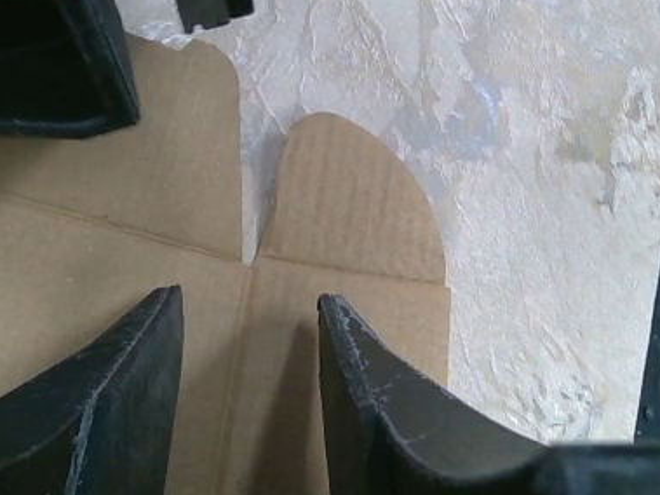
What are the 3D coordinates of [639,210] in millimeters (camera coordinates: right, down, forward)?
(104, -13, 233)

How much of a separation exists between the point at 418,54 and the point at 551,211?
0.064 m

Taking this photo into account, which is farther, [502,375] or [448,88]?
[448,88]

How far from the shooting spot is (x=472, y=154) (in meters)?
0.208

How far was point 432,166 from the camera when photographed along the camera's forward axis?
7.87 inches

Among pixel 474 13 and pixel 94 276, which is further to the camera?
pixel 474 13

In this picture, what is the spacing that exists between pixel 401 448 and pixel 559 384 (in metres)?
0.138

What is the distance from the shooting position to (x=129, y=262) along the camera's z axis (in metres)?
0.152

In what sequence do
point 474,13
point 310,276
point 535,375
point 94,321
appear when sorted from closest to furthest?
point 94,321 → point 310,276 → point 535,375 → point 474,13

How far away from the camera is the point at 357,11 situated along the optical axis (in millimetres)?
205

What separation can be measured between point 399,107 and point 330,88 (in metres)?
0.023

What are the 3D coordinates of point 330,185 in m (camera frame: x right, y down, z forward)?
(0.000, -0.016, 0.178)

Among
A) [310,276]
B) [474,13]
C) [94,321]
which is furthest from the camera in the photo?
[474,13]

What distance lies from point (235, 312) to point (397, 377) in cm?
6.9

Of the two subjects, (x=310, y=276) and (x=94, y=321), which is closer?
(x=94, y=321)

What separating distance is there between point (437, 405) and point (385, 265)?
0.299 ft

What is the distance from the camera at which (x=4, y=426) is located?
3.05 inches

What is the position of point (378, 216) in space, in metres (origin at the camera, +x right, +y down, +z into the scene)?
(0.013, -0.008, 0.181)

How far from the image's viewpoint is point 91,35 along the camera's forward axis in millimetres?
79

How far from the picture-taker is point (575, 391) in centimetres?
19.7

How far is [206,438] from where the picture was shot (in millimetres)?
149

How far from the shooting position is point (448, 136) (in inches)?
8.10

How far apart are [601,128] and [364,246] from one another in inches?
4.42
